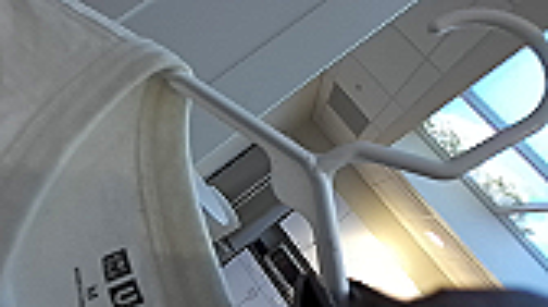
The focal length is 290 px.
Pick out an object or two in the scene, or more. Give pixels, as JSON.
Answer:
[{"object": "white hanger", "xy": [327, 164]}, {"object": "white garment", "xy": [86, 177]}]

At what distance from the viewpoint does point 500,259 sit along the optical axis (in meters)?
3.25

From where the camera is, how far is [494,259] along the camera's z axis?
10.647 ft
